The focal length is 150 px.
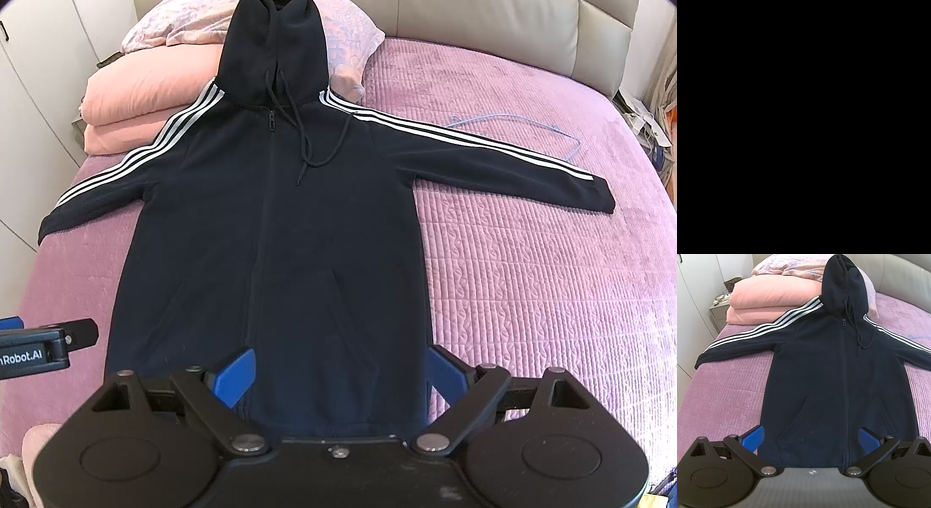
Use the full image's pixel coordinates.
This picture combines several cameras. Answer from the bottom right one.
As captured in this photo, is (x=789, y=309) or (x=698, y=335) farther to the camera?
(x=698, y=335)

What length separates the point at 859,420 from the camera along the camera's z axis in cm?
37.7

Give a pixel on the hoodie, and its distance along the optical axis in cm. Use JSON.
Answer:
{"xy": [840, 379], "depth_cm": 44.8}

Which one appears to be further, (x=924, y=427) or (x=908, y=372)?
(x=908, y=372)

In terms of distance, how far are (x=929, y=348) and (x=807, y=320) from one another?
64.4cm

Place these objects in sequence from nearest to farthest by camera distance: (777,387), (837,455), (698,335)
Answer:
(837,455) → (777,387) → (698,335)

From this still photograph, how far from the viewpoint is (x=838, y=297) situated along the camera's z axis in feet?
1.59

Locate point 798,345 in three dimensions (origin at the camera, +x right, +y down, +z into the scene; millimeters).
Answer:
(-22, -129, 520)

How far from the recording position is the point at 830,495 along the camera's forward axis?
40 mm

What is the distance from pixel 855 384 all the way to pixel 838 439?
182 mm

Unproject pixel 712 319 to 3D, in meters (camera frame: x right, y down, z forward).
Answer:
(-0.983, -0.675, 1.224)

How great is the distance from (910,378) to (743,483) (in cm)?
59.1

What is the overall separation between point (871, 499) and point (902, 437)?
1.369 ft

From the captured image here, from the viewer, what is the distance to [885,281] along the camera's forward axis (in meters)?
0.70

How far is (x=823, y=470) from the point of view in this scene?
0.183 ft

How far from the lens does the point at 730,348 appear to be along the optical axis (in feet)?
1.77

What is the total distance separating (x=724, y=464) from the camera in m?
0.06

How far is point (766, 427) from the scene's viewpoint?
0.38 meters
